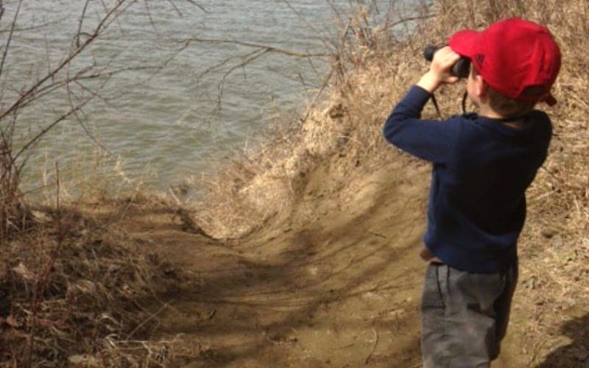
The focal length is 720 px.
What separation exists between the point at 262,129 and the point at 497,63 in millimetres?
6729

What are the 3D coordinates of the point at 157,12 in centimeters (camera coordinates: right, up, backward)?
(-230, 288, -1211)

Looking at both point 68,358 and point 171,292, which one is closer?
point 68,358

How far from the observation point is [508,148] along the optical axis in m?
2.18

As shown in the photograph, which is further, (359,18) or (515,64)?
(359,18)

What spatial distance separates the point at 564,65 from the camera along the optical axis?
217 inches

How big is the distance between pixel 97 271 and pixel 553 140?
305 cm

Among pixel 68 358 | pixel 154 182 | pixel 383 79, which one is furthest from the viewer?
pixel 154 182

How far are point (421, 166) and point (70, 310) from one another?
2.85 meters

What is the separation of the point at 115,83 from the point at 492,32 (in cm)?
814

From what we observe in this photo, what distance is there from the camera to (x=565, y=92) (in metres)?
5.27

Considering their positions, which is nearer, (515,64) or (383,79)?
(515,64)

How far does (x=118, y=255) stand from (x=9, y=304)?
733 mm

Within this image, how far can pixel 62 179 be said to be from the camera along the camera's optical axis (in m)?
7.20

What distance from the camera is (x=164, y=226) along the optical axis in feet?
18.5

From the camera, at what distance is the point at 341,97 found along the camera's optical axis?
657cm

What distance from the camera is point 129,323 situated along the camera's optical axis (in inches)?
141

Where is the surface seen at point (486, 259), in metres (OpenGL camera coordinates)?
(0.62, -0.24, -2.34)

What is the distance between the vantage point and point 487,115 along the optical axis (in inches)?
86.5

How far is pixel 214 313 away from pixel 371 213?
5.23 ft

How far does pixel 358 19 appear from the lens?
7031 mm

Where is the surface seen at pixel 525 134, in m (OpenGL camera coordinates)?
(0.69, 0.15, -2.17)

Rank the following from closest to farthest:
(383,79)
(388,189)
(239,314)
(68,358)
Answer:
(68,358)
(239,314)
(388,189)
(383,79)
